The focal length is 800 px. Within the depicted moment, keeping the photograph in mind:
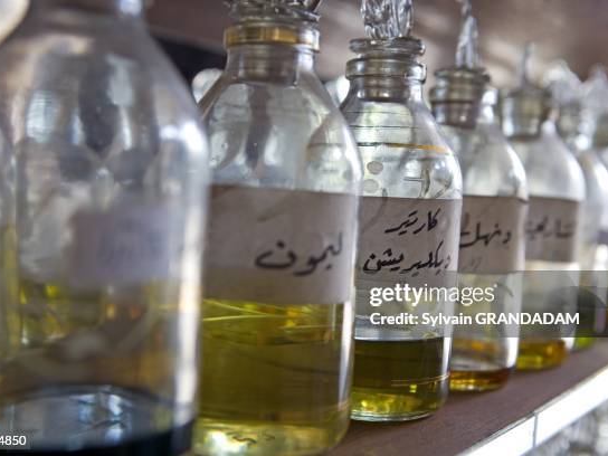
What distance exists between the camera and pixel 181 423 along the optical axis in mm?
320

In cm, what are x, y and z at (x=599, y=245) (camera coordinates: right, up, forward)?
(32, -2, 87)

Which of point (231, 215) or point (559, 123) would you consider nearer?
point (231, 215)

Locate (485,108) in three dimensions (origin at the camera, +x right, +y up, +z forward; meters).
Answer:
(0.14, 0.09, 0.60)

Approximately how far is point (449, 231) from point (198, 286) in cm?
19

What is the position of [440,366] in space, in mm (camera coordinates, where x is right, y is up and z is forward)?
(83, -84, 484)

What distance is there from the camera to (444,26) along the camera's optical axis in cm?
87

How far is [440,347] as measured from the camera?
1.59ft

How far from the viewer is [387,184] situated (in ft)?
1.54

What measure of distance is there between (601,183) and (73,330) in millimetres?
693

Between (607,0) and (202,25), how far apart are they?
0.43m

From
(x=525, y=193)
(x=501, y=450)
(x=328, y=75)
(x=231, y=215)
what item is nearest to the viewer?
(x=231, y=215)

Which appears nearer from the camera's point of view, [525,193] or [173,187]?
[173,187]

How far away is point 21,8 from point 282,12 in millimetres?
536

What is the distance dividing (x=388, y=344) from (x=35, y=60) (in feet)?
0.84

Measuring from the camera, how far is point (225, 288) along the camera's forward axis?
0.35m

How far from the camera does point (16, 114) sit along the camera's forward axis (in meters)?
0.32

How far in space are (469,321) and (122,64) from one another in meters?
0.37

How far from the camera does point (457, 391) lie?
1.80ft

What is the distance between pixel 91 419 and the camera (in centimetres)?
33

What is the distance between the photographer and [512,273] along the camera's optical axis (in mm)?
571

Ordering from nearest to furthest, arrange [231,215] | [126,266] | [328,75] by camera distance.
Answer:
[126,266]
[231,215]
[328,75]
